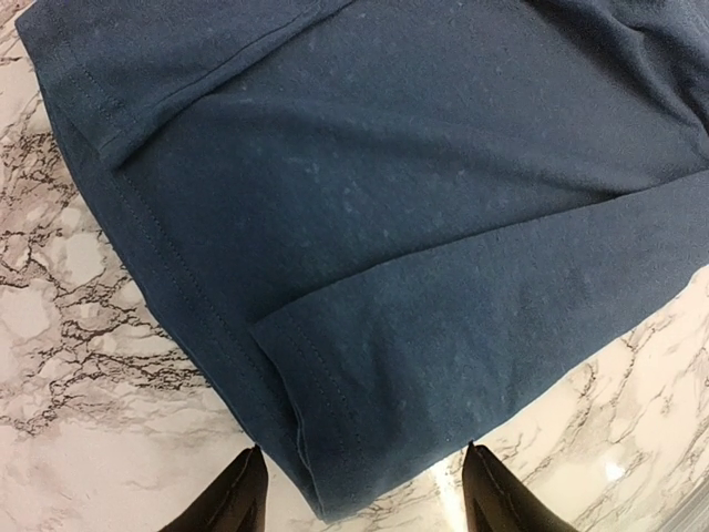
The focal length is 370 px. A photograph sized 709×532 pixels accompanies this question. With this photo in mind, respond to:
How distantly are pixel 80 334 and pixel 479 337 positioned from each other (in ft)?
0.553

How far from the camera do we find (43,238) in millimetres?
121

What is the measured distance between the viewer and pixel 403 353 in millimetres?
132

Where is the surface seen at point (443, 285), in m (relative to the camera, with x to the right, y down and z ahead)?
(0.032, 0.005, 0.143)

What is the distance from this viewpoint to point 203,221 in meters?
0.132

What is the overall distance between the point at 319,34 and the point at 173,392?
0.160m

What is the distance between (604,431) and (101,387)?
26.4 centimetres

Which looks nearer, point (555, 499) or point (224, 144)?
point (224, 144)

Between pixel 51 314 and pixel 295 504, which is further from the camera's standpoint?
pixel 295 504

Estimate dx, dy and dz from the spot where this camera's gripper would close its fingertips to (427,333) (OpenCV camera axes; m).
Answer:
(0.023, -0.031, 0.043)

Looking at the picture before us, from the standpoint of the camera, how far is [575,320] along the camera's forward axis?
146mm

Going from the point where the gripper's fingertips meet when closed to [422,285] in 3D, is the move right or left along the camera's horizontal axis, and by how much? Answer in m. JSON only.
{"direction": "right", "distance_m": 0.022}

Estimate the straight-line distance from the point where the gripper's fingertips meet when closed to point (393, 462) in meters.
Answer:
0.040

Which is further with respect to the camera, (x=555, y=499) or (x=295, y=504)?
(x=555, y=499)

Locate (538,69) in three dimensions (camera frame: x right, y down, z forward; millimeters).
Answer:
(86, -99, 149)

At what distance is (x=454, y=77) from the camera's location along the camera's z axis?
5.63 inches

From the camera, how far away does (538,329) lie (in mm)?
147

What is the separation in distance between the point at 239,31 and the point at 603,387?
248 mm

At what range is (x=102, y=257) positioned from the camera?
12.7 centimetres

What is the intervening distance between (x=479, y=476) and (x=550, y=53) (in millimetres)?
187

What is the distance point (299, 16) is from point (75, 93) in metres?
0.101

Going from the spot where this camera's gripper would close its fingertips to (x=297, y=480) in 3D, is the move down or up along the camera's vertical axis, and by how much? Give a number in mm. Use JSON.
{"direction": "down", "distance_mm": 32}

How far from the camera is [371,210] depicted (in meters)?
0.142

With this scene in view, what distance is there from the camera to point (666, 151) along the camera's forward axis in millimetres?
167

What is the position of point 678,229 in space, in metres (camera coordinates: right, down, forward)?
(0.177, -0.024, 0.156)
